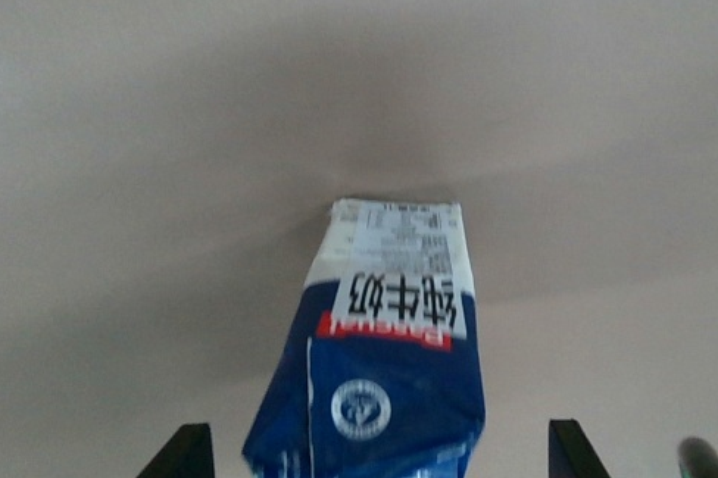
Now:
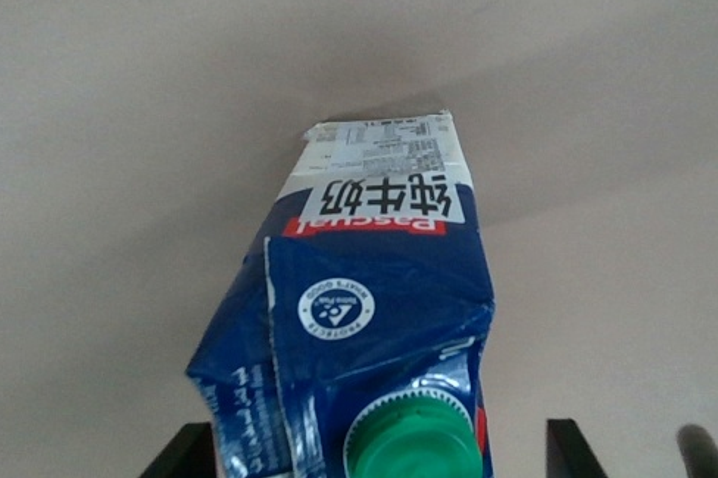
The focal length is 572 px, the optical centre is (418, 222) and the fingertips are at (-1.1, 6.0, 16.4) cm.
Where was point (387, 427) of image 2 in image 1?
out of view
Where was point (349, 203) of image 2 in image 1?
[372, 304]
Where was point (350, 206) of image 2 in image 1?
[373, 308]
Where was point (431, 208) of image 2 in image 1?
[440, 318]
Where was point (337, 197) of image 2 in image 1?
[362, 295]
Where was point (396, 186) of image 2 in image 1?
[411, 289]
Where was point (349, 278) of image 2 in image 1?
[372, 381]
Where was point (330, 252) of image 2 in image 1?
[357, 357]
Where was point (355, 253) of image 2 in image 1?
[377, 361]
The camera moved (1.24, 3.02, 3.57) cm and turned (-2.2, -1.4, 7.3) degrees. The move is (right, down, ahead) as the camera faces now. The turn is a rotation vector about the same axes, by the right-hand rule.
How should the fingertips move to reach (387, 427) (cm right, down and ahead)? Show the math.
Same point in image 1: out of view, so can't triangulate
Depth by eye ≈ 12.5 cm
Right of the camera = (x - centre x) × depth / focal length = (387 - 418) × 12.5 / 572 = -0.7 cm
Down from the camera = (y - centre y) × depth / focal length = (427 - 222) × 12.5 / 572 = 4.5 cm
Offset = (right, down, depth) - fingertips = (-0.7, 4.5, 12.5) - (-1.1, 6.0, 16.4) = (0.4, -1.5, -3.9) cm
Between the fingers? no
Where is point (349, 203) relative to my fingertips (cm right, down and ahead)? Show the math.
Same point in image 1: (372, 304)
Lens distortion: small
With the camera's turn undone = (372, 304) rotated by (2.2, 1.4, -7.3) degrees = (396, 286)
Disparity in y = 286 - 203 = 83 px
Pixels from centre = 286 - 222 = 64 px
Depth = (focal length × move down - pixels from centre × move ahead) / disparity = (572 × 3.02 - 64 × 3.57) / 83 = (1727.44 - 228.48) / 83 = 1498.96 / 83 = 18.1 cm
Right of the camera = (x - centre x) × depth / focal length = (349 - 418) × 18.1 / 572 = -2.2 cm
Down from the camera = (y - centre y) × depth / focal length = (203 - 222) × 18.1 / 572 = -0.6 cm
Offset = (right, down, depth) - fingertips = (-2.2, -0.6, 18.1) - (-1.1, 6.0, 16.4) = (-1.1, -6.6, 1.7) cm
Between the fingers? no
